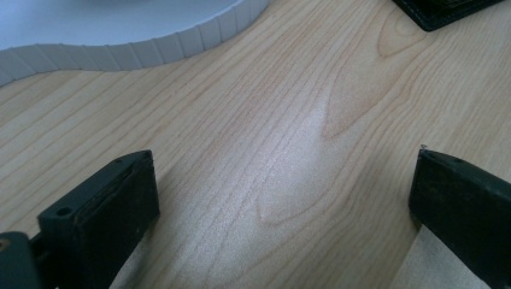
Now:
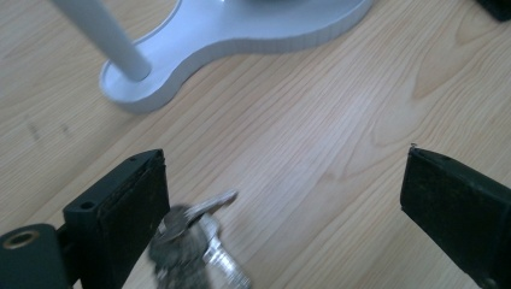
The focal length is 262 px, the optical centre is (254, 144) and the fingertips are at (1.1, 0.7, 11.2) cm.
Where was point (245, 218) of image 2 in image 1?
out of view
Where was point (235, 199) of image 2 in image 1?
out of view
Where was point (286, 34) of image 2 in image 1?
[126, 39]
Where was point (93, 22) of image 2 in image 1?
out of view
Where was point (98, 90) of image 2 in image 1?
out of view
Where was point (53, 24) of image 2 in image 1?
out of view
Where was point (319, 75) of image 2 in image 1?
[185, 101]
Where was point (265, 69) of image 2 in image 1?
[105, 90]
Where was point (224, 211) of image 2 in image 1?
out of view
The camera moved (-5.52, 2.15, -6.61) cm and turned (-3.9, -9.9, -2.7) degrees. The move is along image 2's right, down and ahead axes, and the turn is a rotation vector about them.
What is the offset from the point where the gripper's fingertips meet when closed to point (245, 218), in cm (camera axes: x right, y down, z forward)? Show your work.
Match in image 1: out of view, so can't triangulate
Estimated depth ≈ 15.1 cm
Right of the camera = (x - centre x) · depth / focal length = (245 - 254) · 15.1 / 262 = -0.5 cm
Down from the camera = (y - centre y) · depth / focal length = (218 - 144) · 15.1 / 262 = 4.3 cm
Offset = (right, down, depth) - fingertips = (-0.5, 4.3, 15.1) - (1.1, 0.7, 11.2) = (-1.6, 3.6, 3.9) cm
Is that point where the fingertips would close? no
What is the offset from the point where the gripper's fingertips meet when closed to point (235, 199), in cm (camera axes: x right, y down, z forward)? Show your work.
Match in image 1: out of view, so can't triangulate
Estimated depth ≈ 15.6 cm
Right of the camera = (x - centre x) · depth / focal length = (235 - 254) · 15.6 / 262 = -1.1 cm
Down from the camera = (y - centre y) · depth / focal length = (199 - 144) · 15.6 / 262 = 3.3 cm
Offset = (right, down, depth) - fingertips = (-1.1, 3.3, 15.6) - (1.1, 0.7, 11.2) = (-2.2, 2.6, 4.4) cm
Is that point where the fingertips would close? no
